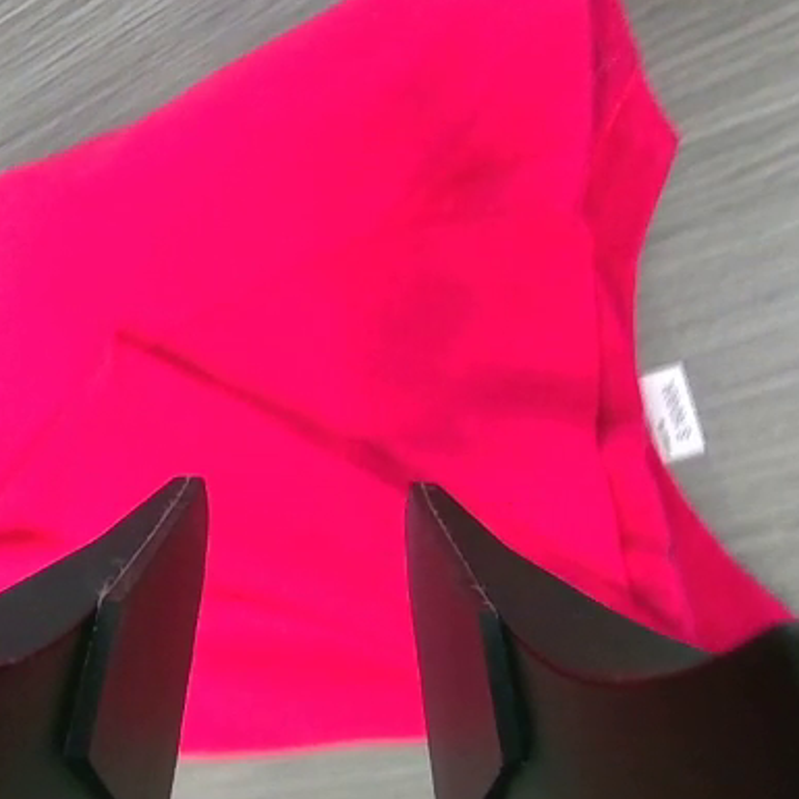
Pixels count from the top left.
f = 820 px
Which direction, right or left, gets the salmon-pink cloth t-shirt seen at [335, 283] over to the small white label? right
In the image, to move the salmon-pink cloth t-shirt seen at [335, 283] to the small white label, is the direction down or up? down
